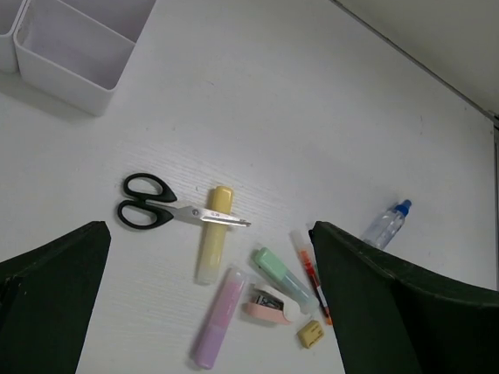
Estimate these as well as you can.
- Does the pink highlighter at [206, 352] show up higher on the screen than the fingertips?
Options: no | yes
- no
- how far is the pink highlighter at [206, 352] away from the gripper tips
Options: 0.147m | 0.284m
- 0.284m
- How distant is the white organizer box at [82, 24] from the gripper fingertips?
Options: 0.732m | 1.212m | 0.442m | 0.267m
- 0.267m
